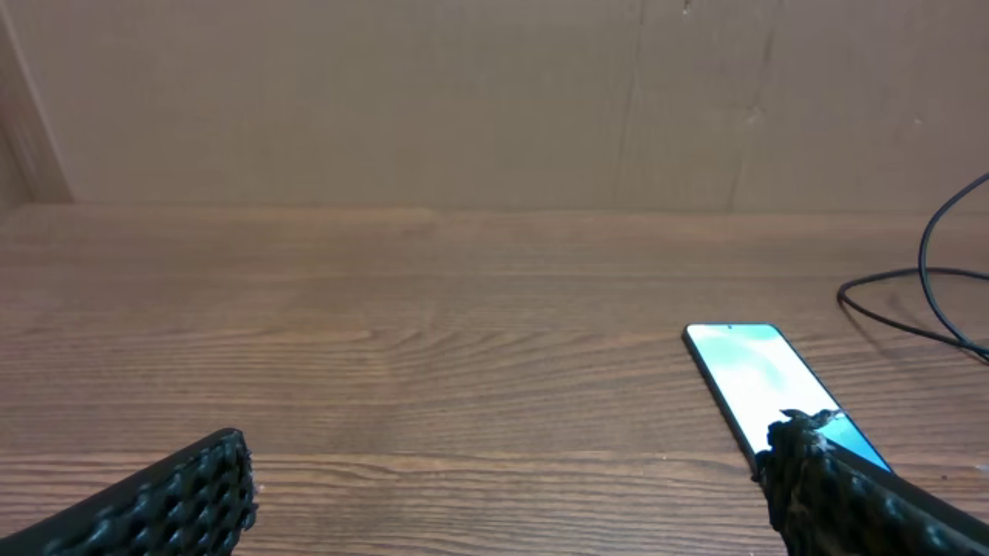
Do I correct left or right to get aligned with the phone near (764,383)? right
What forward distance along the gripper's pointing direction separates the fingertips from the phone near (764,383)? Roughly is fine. roughly 21 cm
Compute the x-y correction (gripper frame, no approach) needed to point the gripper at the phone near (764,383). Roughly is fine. right: 18 cm, down: 14 cm
